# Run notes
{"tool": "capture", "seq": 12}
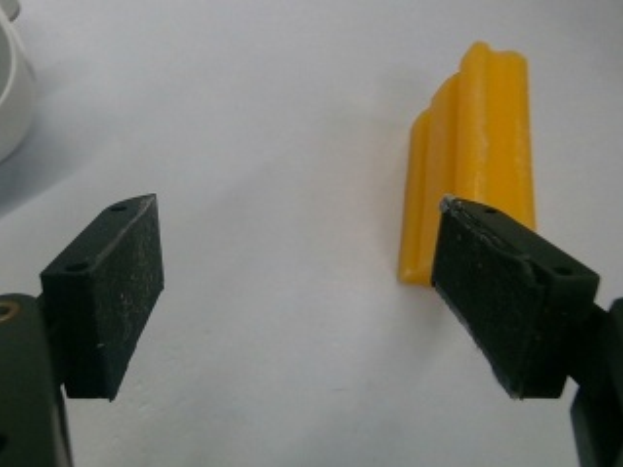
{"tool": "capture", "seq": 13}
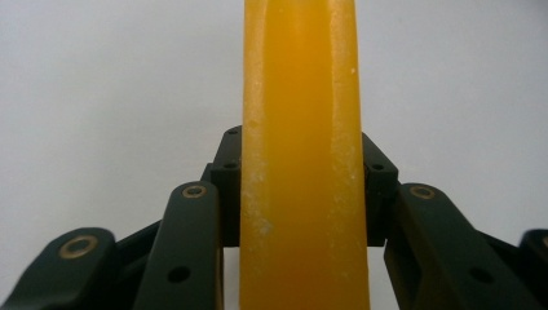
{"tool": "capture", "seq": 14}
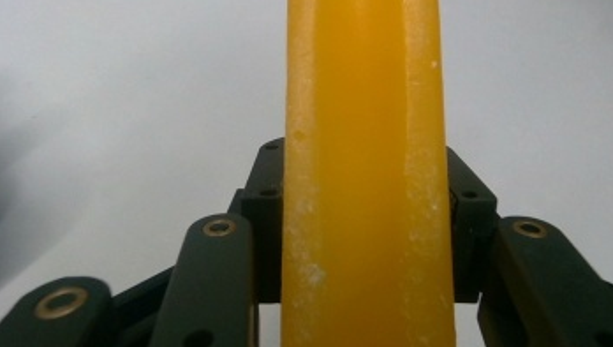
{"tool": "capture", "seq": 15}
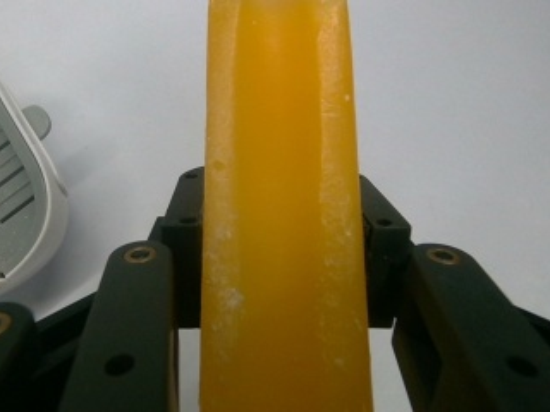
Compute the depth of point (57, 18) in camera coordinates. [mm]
249

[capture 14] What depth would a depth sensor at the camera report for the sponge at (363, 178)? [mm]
74

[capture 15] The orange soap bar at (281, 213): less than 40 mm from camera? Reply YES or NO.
NO

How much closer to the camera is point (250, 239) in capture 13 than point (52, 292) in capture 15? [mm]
122

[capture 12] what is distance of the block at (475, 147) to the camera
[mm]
188

